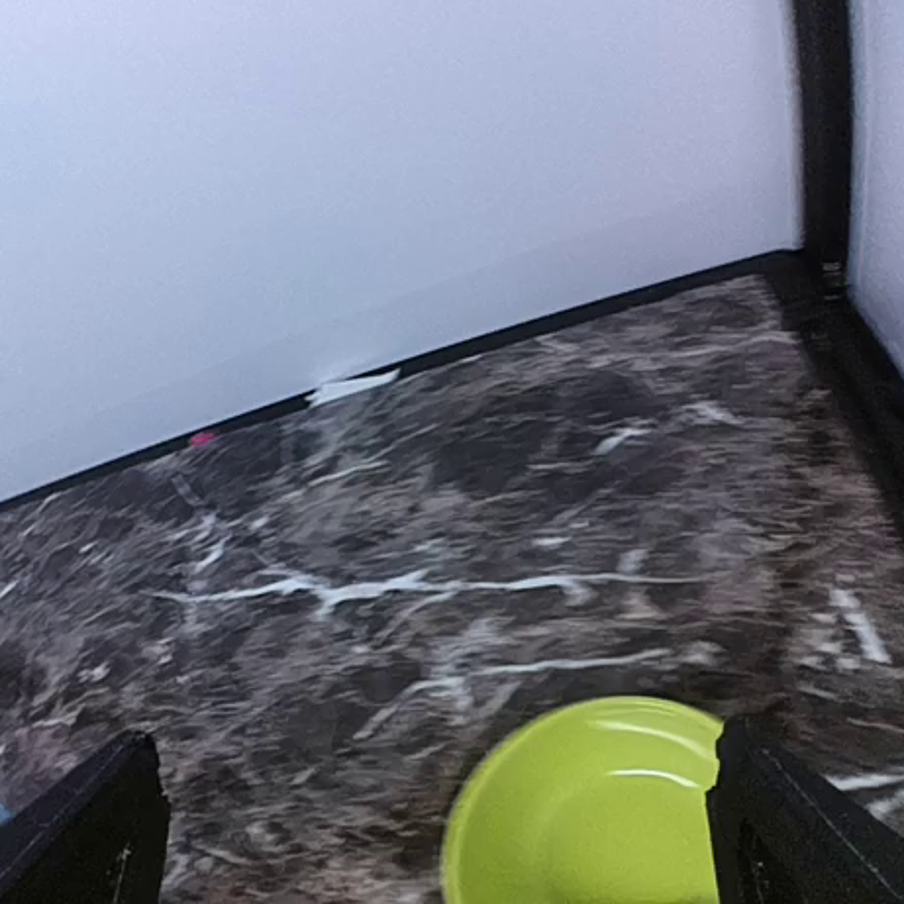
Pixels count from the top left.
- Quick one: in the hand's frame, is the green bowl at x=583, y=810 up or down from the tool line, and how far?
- It's 0.141 m down.
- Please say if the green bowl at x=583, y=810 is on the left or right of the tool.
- Right, as far as I can tell.
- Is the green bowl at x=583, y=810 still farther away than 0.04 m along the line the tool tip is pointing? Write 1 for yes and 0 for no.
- 1
